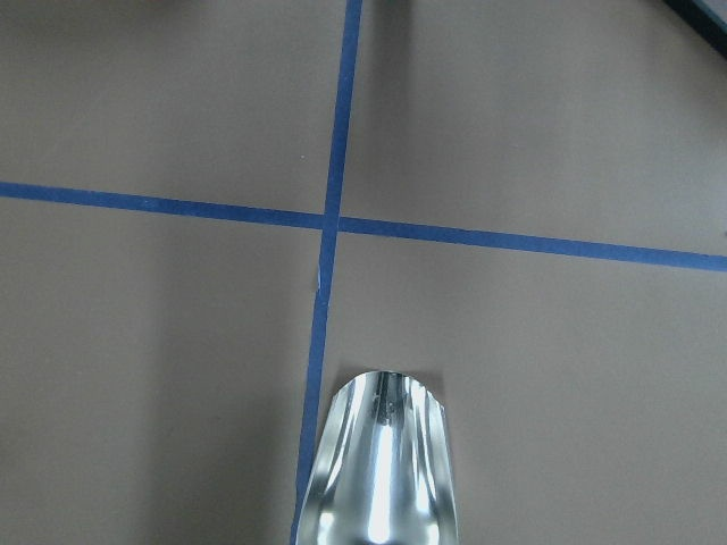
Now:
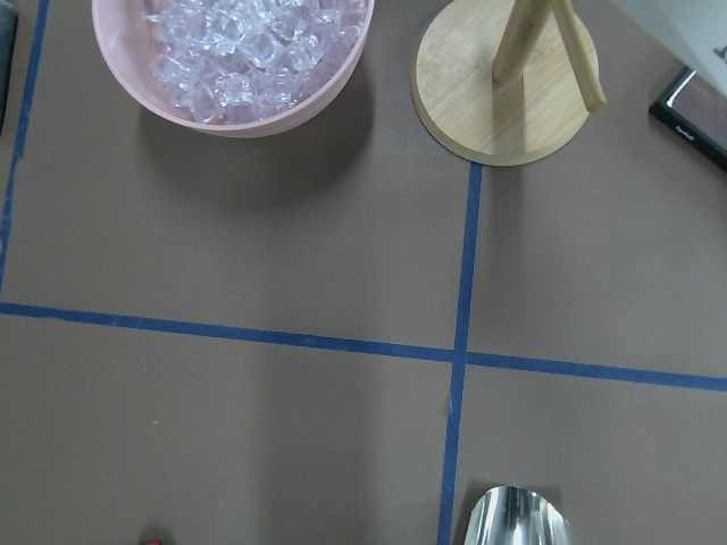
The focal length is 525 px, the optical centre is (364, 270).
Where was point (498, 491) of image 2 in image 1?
[366, 377]
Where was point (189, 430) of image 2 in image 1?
[6, 312]
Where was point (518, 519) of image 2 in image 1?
[389, 409]
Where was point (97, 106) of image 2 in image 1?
out of view
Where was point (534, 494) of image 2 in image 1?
[408, 380]
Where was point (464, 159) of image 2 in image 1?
out of view
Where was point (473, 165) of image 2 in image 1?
out of view
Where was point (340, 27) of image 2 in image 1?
out of view
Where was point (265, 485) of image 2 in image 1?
[100, 374]
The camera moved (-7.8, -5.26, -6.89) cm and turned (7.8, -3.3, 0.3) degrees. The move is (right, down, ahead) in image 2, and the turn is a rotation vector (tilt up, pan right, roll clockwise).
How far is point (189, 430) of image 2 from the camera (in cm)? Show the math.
In image 1: (6, 312)
Lens distortion: small
Corrected for the turn = (6, 312) rotated by (-7.8, 3.3, -0.3) degrees = (42, 384)
Shift in x = 42 - 189 = -147 px
Pixels from centre = 42 - 364 = -322 px
Depth = (focal length · move right - pixels from centre · move ahead) / shift = (525 · (-7.8) - (-322) · (-6.89)) / (-147) = (-4095 - 2218.58) / (-147) = -6313.58 / (-147) = 42.9 cm
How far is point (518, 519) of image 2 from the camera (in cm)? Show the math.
In image 1: (389, 409)
Lens distortion: small
Corrected for the turn = (389, 409) rotated by (-7.8, 3.3, -0.3) degrees = (422, 489)
Shift in x = 422 - 518 = -96 px
Pixels from centre = 422 - 364 = 58 px
Depth = (focal length · move right - pixels from centre · move ahead) / shift = (525 · (-7.8) - 58 · (-6.89)) / (-96) = (-4095 - (-399.62)) / (-96) = -3695.38 / (-96) = 38.5 cm
